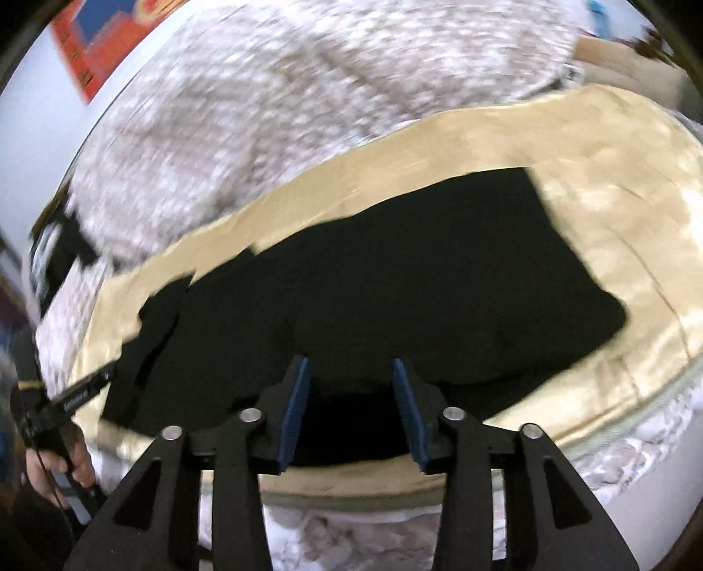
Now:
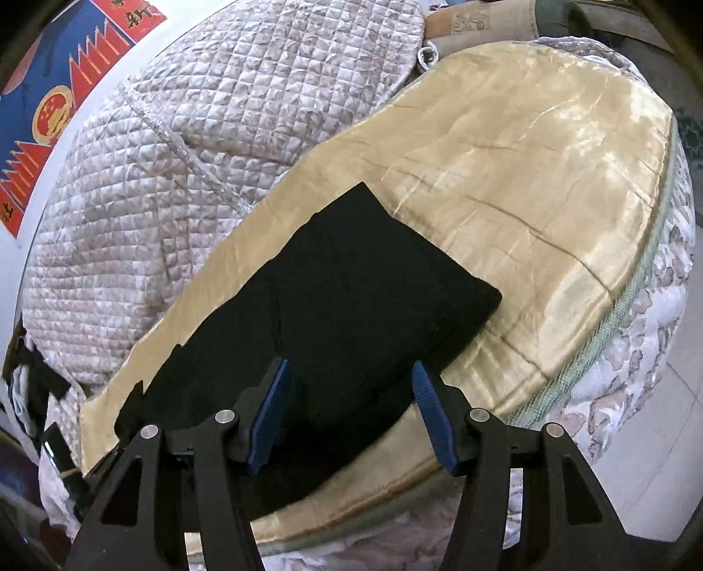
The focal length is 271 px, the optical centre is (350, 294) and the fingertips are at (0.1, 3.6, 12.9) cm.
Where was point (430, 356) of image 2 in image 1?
[555, 350]
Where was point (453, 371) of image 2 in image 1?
[577, 370]
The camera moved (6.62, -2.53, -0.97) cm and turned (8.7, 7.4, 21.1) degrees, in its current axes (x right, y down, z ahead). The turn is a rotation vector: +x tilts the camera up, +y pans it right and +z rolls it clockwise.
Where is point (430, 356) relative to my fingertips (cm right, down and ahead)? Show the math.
Same point in image 1: (555, 350)
Lens distortion: too large to triangulate
Depth by eye ≈ 12.4 cm
Right of the camera ≈ 3.9 cm
Down from the camera ≈ 3.0 cm
From the fingertips = (right, down, depth) - fingertips = (3.9, 3.0, 12.4) - (0.1, 3.6, 12.9) = (3.8, -0.6, -0.5) cm
If I closed now, would that point be between the fingertips? maybe
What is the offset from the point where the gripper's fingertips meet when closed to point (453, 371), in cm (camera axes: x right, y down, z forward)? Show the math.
Same point in image 1: (577, 370)
Lens distortion: too large to triangulate
Depth by eye ≈ 12.2 cm
Right of the camera ≈ 5.1 cm
Down from the camera ≈ 3.8 cm
From the fingertips = (right, down, depth) - fingertips = (5.1, 3.8, 12.2) - (0.1, 3.6, 12.9) = (5.0, 0.2, -0.7) cm
If I closed now, would that point be between the fingertips? maybe
